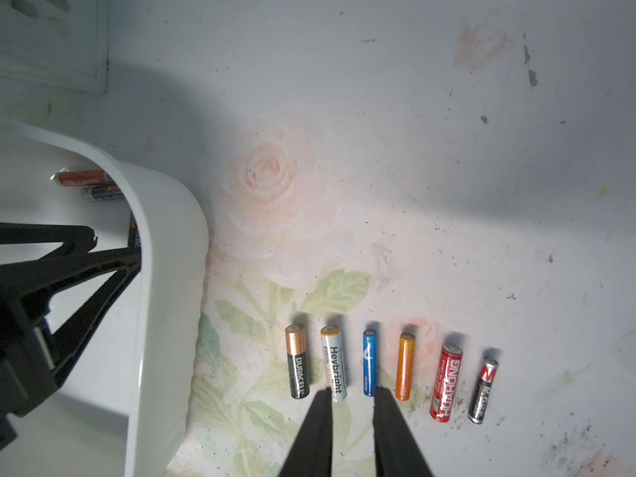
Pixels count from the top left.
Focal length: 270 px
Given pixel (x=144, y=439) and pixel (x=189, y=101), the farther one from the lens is pixel (x=189, y=101).
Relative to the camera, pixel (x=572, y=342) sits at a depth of 15.8 cm.
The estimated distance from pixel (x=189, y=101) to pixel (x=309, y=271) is 13.9 cm.
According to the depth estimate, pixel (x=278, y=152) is 18.8 cm from the camera.
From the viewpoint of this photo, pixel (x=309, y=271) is 19.3 cm away.
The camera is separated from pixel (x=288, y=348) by 19.0 cm.
